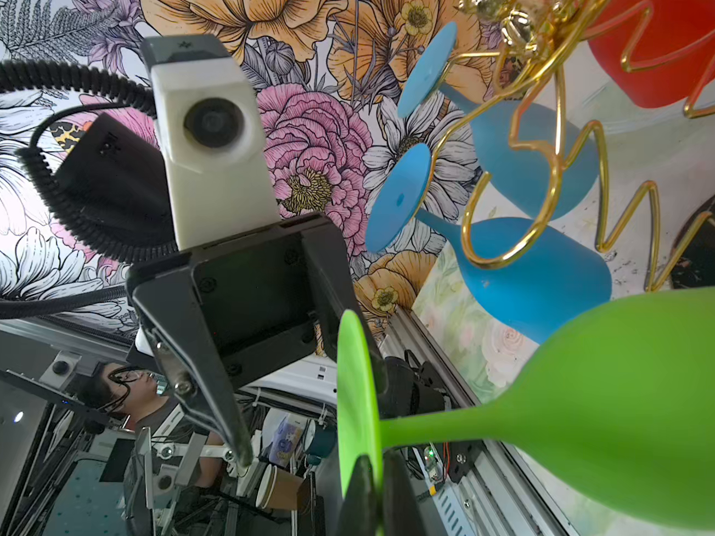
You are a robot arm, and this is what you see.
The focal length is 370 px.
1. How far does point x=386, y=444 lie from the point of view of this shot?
10.4 cm
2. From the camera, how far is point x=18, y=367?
71.7 cm
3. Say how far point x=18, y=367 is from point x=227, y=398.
83.0 cm
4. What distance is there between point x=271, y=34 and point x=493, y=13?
59.5 cm
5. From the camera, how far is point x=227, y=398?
13.2 cm
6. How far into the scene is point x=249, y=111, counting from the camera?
14.6 cm
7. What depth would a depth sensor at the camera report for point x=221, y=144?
15.2 cm
